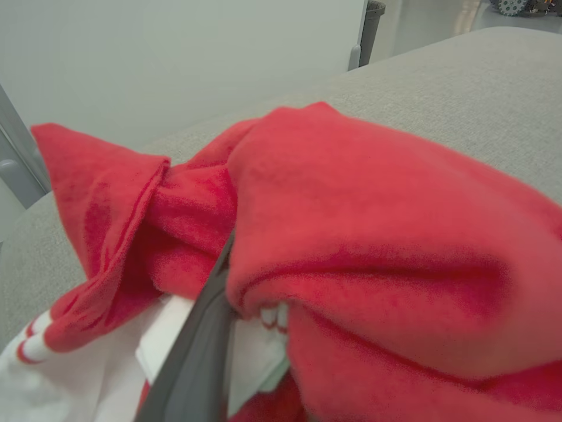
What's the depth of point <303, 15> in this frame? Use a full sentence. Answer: In camera coordinates, point <303, 15> has a depth of 0.749m.
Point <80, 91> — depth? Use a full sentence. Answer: The range from the camera to point <80, 91> is 0.501m.
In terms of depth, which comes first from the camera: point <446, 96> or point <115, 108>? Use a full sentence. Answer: From the camera's viewpoint, the closer of point <446, 96> and point <115, 108> is point <446, 96>.
